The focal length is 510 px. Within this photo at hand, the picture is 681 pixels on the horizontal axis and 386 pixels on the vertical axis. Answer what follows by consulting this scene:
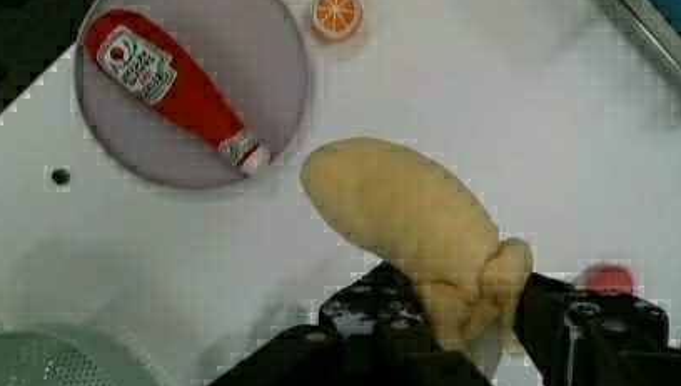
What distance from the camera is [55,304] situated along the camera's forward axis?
0.577 meters

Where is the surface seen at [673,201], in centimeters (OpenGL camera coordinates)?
(36.8, -0.9, -56.2)

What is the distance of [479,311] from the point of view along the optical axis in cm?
14.6

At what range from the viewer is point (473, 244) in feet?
0.485

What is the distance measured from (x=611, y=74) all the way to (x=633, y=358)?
55.4 centimetres

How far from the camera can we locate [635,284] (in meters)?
0.565

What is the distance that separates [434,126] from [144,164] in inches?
12.53

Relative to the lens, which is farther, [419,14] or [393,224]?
[419,14]

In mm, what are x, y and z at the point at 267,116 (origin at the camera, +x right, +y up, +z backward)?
(-78, 83, -555)

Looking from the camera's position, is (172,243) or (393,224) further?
(172,243)

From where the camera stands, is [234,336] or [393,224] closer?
[393,224]

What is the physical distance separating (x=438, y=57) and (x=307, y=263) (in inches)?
10.51

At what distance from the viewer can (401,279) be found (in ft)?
0.467

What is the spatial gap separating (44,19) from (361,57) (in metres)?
1.102

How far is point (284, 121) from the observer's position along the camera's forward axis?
0.558m

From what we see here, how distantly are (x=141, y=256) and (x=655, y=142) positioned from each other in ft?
1.901

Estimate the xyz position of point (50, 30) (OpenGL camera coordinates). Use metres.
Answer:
(-0.722, 0.404, -1.299)

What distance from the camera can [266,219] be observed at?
0.569m

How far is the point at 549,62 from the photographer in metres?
0.560

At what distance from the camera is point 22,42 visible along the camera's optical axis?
1.302m

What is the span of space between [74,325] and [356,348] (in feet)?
1.851
